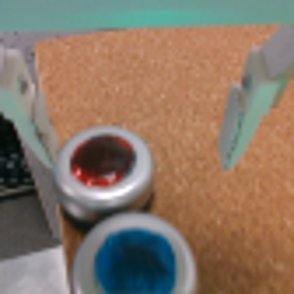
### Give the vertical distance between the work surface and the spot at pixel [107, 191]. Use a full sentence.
Relative to the work surface, the height of the spot at pixel [107, 191] is 3.7 cm.

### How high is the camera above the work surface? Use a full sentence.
The camera is 22.8 cm above the work surface.

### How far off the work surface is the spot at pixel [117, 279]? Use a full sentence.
The spot at pixel [117, 279] is 4.4 cm above the work surface.

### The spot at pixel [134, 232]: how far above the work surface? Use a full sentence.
Measured up from the work surface, the spot at pixel [134, 232] is at 4.4 cm.

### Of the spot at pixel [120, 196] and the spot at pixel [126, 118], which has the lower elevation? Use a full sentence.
Of the spot at pixel [120, 196] and the spot at pixel [126, 118], the spot at pixel [126, 118] is lower.

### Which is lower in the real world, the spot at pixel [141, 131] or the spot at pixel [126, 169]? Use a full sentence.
The one that's lower is the spot at pixel [141, 131].

